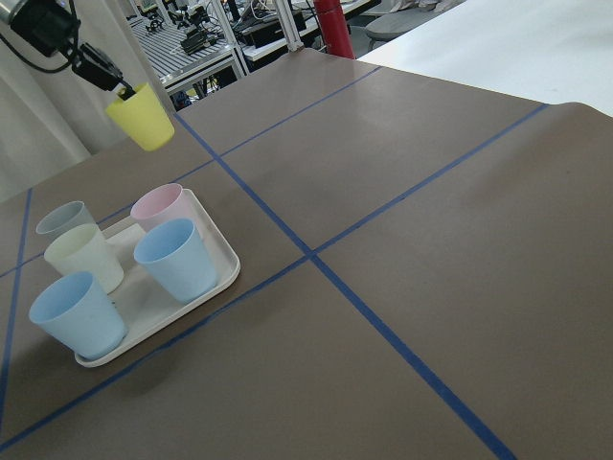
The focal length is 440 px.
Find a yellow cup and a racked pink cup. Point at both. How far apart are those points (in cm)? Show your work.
Yellow cup: pixel (139, 115), depth ≈ 64.3 cm
Racked pink cup: pixel (163, 205), depth ≈ 61.8 cm
Offset across the image ≈ 13.9 cm
Depth offset = 64.3 - 61.8 = 2.5 cm
Total distance = √(offset across the image² + depth offset²) = √(13.9² + 2.5²) = 14.1 cm
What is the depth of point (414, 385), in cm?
36.4
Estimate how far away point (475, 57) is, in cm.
104.8
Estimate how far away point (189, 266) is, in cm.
50.3
